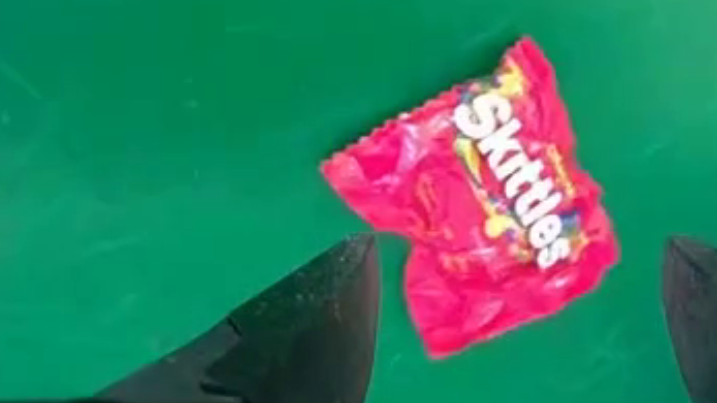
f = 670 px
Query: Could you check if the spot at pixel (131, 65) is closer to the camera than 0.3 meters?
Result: yes
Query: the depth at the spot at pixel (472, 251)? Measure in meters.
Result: Close to 0.186 meters.
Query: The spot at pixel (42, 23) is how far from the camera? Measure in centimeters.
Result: It's about 15.9 centimeters away.
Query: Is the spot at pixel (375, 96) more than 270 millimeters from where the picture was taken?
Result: no
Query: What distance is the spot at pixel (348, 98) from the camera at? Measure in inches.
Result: Roughly 6.9 inches from the viewpoint.
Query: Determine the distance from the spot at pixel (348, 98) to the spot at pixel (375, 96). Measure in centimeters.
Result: 0.7 centimeters
